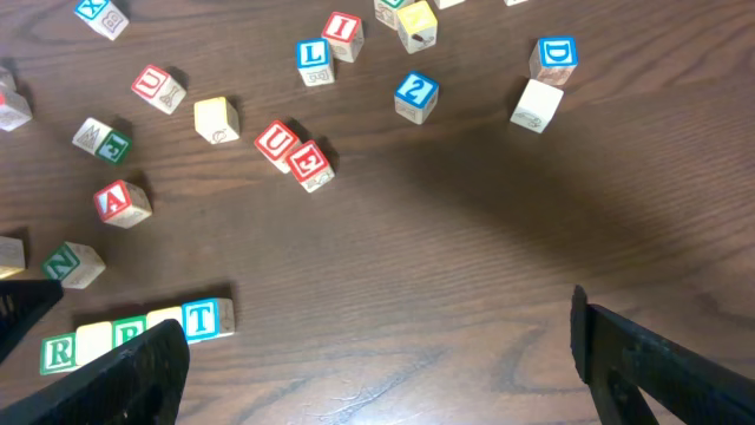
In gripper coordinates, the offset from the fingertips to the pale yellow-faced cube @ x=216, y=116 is 14.6 centimeters to the left, 0.5 centimeters up and 28.2 centimeters forward.
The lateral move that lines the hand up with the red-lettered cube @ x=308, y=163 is 5.8 centimeters to the left.
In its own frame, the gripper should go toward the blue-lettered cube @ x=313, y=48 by 5.9 centimeters to the left and 6.0 centimeters up.
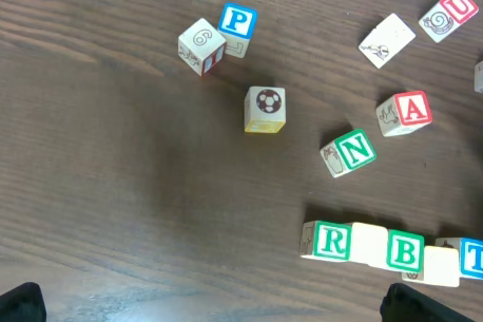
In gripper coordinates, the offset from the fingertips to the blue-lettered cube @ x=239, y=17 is 2.6 centimeters to the right, 7.1 centimeters up and 25.8 centimeters forward.
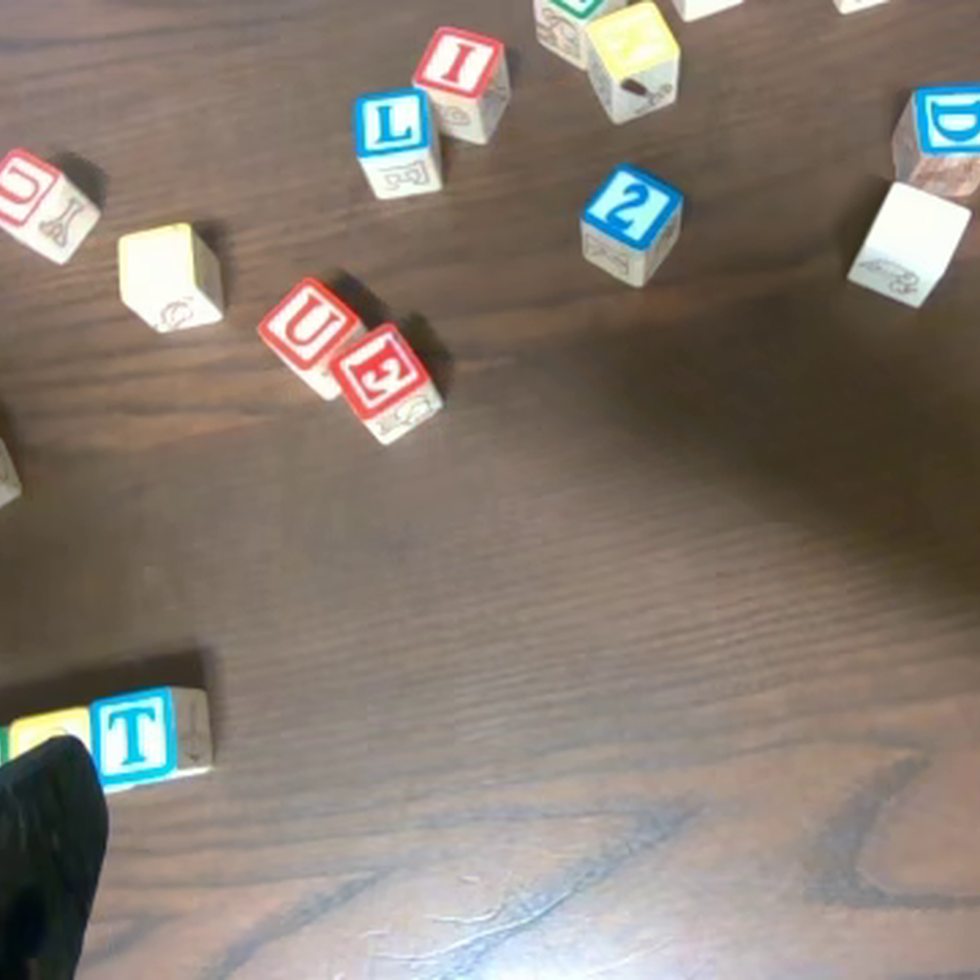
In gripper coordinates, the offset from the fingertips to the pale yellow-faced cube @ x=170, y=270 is 14.6 centimeters to the left, 0.4 centimeters up and 28.1 centimeters forward.
